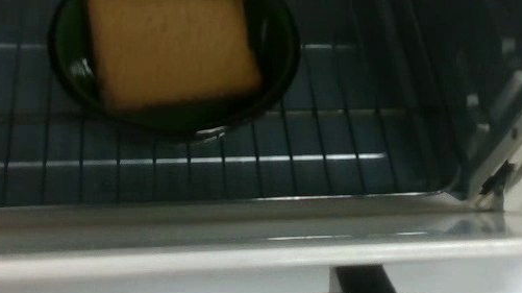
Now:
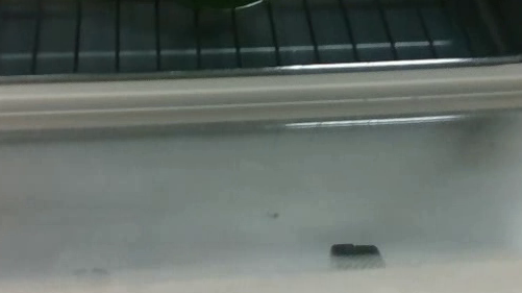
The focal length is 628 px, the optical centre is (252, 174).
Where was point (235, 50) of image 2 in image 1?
[187, 160]
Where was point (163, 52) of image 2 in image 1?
[122, 162]
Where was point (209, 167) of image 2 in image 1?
[162, 280]
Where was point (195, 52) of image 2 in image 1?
[151, 162]
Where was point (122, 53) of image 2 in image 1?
[85, 162]
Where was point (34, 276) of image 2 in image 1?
out of view
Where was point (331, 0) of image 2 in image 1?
[280, 110]
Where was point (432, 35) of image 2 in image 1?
[368, 150]
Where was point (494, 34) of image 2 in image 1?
[422, 151]
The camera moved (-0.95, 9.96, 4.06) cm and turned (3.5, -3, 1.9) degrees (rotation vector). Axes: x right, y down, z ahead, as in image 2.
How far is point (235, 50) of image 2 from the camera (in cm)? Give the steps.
Same point in image 1: (187, 160)
Lens distortion: small
With the camera's turn undone = (187, 160) rotated by (-3.5, 3, -1.9) degrees = (220, 200)
Disparity in y = 200 − 50 = 150 px
Pixels from centre = 200 − 174 = 26 px
Depth = (focal length × move down − pixels from centre × move ahead) ÷ disparity = (628 × 9.96 − 26 × 4.06) ÷ 150 = (6254.88 − 105.56) ÷ 150 = 6149.32 ÷ 150 = 41.0 cm
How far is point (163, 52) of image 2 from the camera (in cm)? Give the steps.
Same point in image 1: (122, 162)
Lens distortion: small
With the camera's turn undone = (122, 162) rotated by (-3.5, 3, -1.9) degrees = (156, 204)
Disparity in y = 204 − 52 = 152 px
Pixels from centre = 204 − 174 = 30 px
Depth = (focal length × move down − pixels from centre × move ahead) ÷ disparity = (628 × 9.96 − 30 × 4.06) ÷ 152 = (6254.88 − 121.8) ÷ 152 = 6133.08 ÷ 152 = 40.3 cm
